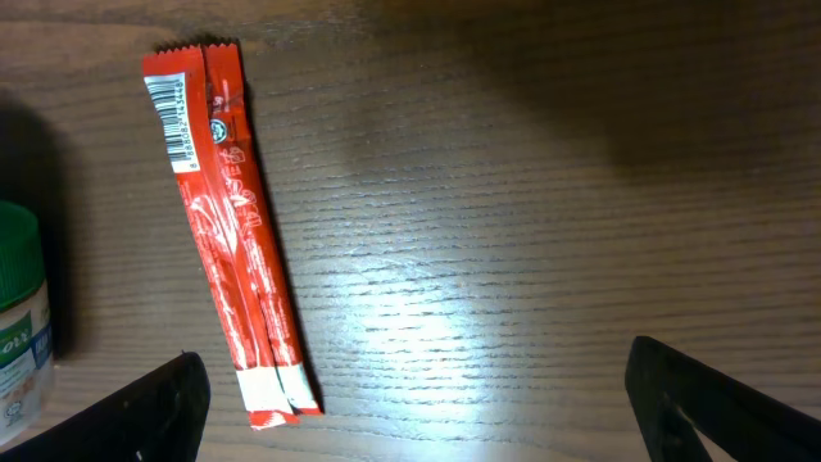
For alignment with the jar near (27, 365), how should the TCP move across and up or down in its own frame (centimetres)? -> You'd move 14.6cm to the left and 4.2cm down.
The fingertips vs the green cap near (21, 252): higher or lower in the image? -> The fingertips are lower in the image.
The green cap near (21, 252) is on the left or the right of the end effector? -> Confirmed: left.
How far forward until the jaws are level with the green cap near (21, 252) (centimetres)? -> Roughly 6.1cm.
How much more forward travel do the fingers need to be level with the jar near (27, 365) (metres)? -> 0.050m more.
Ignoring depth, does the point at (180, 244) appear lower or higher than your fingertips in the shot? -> In the shot, the point at (180, 244) appears higher than the fingertips.
